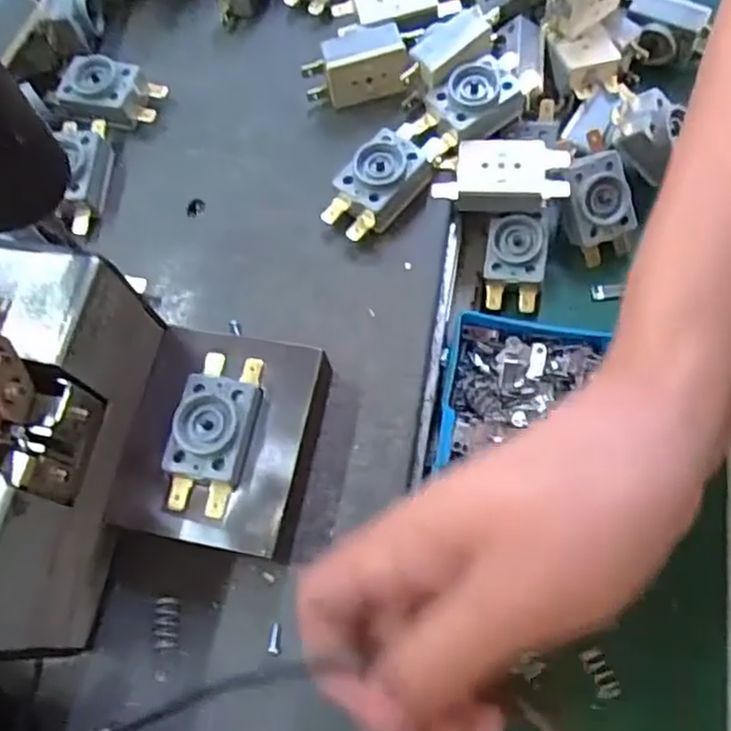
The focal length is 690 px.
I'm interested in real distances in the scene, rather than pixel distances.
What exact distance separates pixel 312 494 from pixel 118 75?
228mm

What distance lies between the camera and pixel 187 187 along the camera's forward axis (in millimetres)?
334

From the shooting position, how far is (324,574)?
0.209m

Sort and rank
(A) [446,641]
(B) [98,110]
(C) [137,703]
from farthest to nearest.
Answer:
(B) [98,110]
(C) [137,703]
(A) [446,641]

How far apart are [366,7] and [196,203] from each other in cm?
12.6

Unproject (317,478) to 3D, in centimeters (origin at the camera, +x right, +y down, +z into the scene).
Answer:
(-1.9, 4.5, 27.7)

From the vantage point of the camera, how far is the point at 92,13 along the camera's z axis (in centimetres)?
36.0

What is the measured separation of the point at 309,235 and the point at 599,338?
0.442 ft

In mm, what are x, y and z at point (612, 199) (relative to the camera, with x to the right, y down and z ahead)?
(110, -74, 311)

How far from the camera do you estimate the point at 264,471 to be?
0.834ft

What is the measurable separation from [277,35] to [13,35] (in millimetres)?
128

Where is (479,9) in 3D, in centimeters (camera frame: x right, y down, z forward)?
(5.6, -17.5, 34.0)

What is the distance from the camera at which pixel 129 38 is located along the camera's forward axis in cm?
37.2

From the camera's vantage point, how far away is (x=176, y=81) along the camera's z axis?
355 mm

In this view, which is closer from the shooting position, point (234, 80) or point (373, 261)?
point (373, 261)

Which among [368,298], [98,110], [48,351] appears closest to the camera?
[48,351]

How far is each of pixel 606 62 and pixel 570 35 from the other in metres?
0.022

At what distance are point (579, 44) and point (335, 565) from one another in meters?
0.271

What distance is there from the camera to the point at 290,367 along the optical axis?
0.268 metres

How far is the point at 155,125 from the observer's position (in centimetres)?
34.8

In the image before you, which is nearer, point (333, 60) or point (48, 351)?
point (48, 351)

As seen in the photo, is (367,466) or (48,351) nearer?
(48,351)

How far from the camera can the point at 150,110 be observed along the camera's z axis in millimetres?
340
